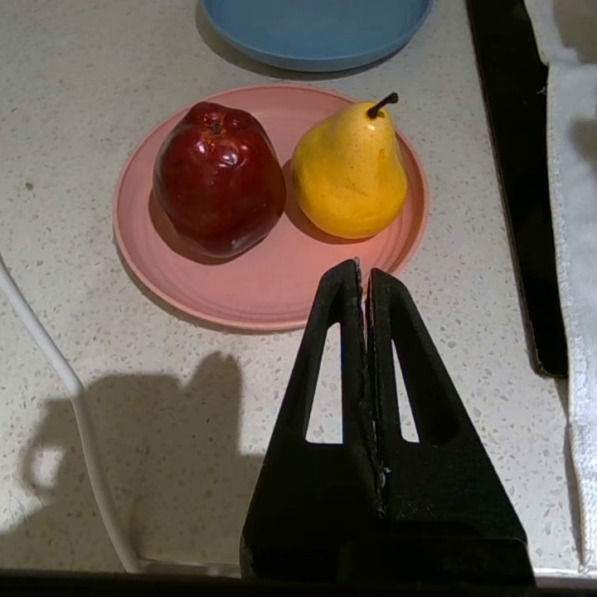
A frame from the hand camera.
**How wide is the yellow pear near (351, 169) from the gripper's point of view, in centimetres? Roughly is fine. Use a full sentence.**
To grasp the yellow pear near (351, 169), the gripper must open about 6 cm.

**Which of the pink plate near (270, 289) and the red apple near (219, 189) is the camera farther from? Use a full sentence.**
Of the pink plate near (270, 289) and the red apple near (219, 189), the one farther from the camera is the pink plate.

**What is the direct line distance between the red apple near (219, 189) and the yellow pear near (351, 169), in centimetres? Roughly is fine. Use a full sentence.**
In the real scene, the red apple near (219, 189) and the yellow pear near (351, 169) are separated by 7 cm, point to point.

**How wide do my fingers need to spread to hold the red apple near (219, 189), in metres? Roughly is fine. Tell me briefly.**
The red apple near (219, 189) is roughly 0.07 m across.

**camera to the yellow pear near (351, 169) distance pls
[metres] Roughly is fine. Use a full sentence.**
Measured from the camera, the yellow pear near (351, 169) is 0.29 m away.

